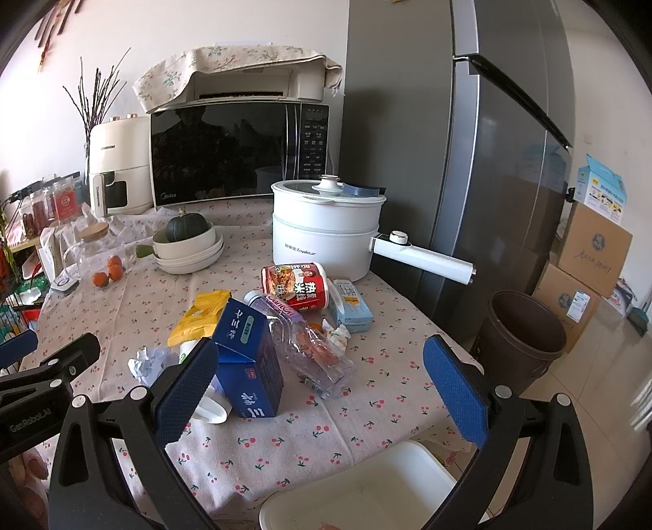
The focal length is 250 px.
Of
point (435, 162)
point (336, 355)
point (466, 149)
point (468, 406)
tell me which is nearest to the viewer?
point (468, 406)

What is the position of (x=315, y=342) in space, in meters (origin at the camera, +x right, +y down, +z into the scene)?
(-0.006, 0.089, 0.297)

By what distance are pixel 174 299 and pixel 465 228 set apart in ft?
1.965

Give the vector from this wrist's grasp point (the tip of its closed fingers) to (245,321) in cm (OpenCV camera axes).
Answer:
(-6.6, 0.8, 7.6)

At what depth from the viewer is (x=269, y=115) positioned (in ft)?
1.675

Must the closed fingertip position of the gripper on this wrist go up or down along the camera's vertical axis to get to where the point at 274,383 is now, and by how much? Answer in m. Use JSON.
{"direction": "down", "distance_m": 0.081}

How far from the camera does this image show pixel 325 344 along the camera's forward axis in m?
0.304

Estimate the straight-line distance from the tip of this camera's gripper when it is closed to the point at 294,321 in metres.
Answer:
0.165

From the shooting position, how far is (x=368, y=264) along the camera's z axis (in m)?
0.520

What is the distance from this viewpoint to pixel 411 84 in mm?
468

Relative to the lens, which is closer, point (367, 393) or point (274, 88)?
point (367, 393)

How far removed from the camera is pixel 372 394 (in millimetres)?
274

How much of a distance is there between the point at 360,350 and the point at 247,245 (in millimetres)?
410

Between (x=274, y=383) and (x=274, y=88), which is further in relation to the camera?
(x=274, y=88)

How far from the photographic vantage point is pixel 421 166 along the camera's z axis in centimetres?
52.0

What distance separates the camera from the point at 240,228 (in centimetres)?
65.4

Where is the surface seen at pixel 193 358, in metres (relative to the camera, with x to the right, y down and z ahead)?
(-0.050, 0.035, 0.085)

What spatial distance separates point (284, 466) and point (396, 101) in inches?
30.14

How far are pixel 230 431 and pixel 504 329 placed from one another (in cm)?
51.8

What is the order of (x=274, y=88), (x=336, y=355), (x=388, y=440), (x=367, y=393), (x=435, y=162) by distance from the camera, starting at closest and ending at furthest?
(x=388, y=440)
(x=367, y=393)
(x=336, y=355)
(x=435, y=162)
(x=274, y=88)

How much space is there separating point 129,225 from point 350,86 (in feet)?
2.772

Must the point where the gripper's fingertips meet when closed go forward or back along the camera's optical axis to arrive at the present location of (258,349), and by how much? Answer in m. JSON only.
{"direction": "forward", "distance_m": 0.065}

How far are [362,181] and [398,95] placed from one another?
1.037 ft

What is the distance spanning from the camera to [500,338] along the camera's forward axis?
42.2 centimetres

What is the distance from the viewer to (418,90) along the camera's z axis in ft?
1.498

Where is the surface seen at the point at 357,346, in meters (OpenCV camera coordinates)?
(0.053, 0.112, 0.351)

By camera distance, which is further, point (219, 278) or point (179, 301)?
point (219, 278)
